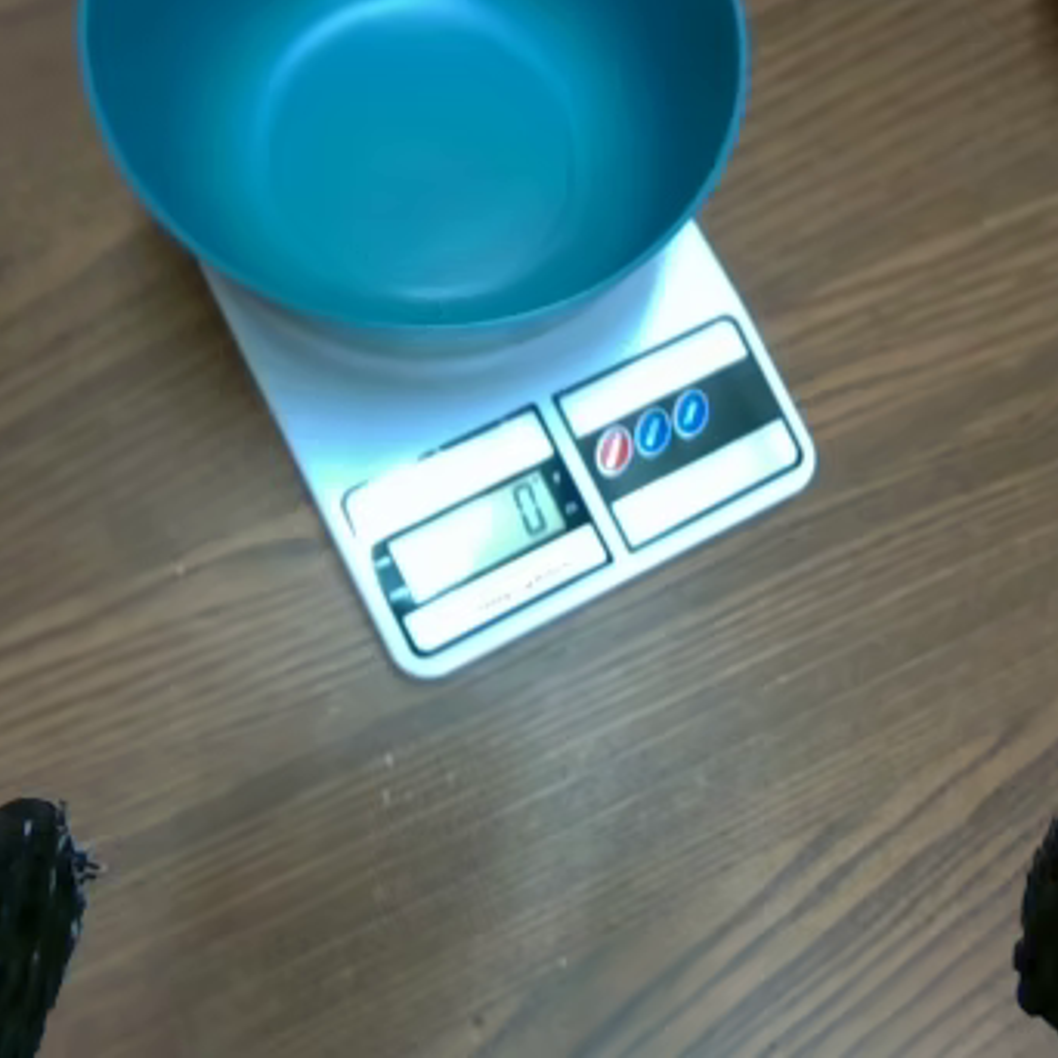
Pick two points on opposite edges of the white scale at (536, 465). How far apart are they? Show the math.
Actual size ≈ 15.1 cm
Edge pixels: (308, 483), (725, 275)
Size in the image = √((725 - 308)² + (483 - 275)²) = 466 px
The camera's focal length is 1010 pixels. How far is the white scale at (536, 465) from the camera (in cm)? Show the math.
Depth = focal length · actual size / size in the image = 1010 · 15.1 / 466 = 32.7 cm
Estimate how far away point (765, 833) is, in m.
0.317
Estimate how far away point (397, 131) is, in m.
0.310
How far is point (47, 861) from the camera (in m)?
0.092
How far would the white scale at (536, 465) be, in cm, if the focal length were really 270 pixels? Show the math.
Depth = focal length · actual size / size in the image = 270 · 15.1 / 466 = 8.7 cm
